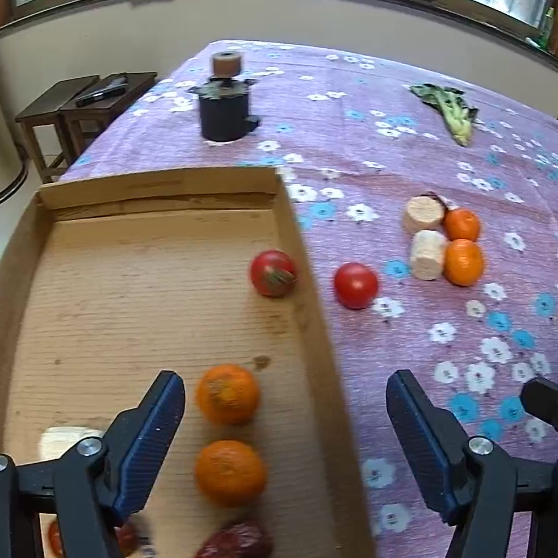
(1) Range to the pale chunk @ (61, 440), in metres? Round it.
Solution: Around 0.13 metres.
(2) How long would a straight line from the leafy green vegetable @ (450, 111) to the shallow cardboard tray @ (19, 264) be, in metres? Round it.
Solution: That's roughly 0.54 metres.
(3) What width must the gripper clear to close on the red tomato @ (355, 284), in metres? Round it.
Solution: roughly 0.03 metres
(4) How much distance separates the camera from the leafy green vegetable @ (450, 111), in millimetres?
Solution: I'd say 421 millimetres.
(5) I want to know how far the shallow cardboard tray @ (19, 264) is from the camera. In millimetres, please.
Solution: The depth is 198 millimetres.
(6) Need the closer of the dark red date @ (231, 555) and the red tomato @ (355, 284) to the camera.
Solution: It's the dark red date.
